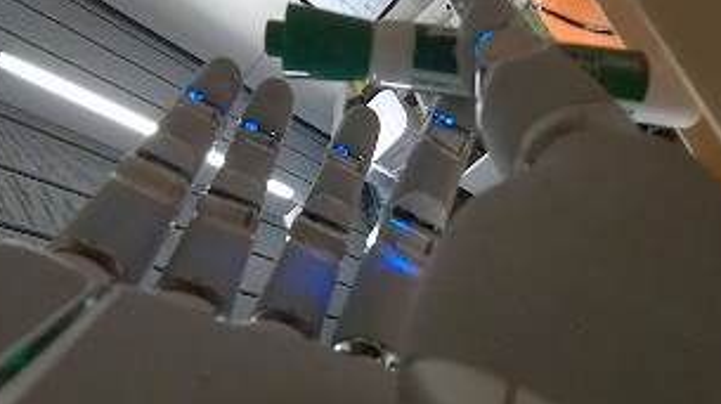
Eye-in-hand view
<question>Need to know the nearer one: the point at 81,180 or the point at 102,15.</question>
<answer>The point at 81,180</answer>
<question>I want to know how far the point at 74,27 is from the camera. Round it.</question>
<answer>Around 7 ft</answer>
<question>Tell me: the point at 22,194 or the point at 60,3, which is nearer the camera?</question>
<answer>The point at 22,194</answer>
